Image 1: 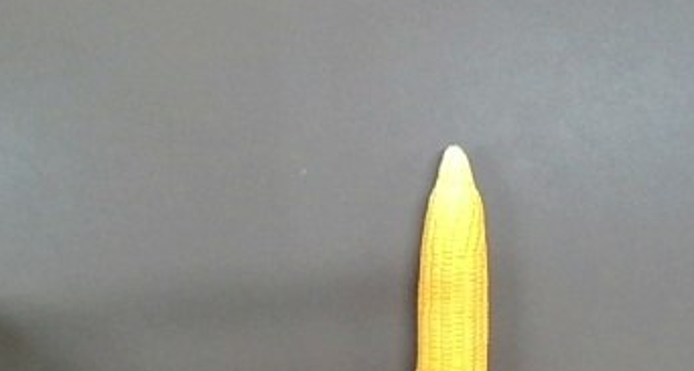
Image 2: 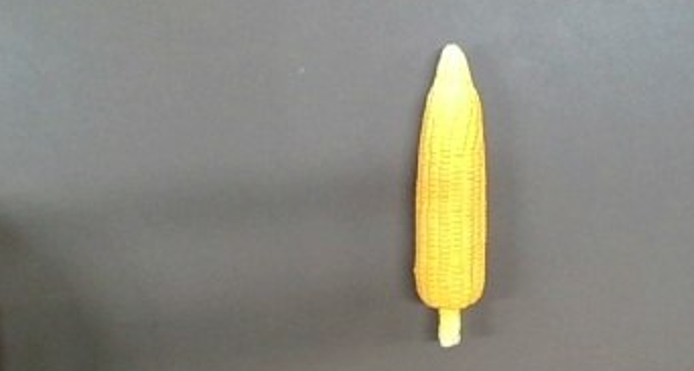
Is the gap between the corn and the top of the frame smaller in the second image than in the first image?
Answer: yes
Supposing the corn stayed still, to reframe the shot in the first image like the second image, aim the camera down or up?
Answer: down
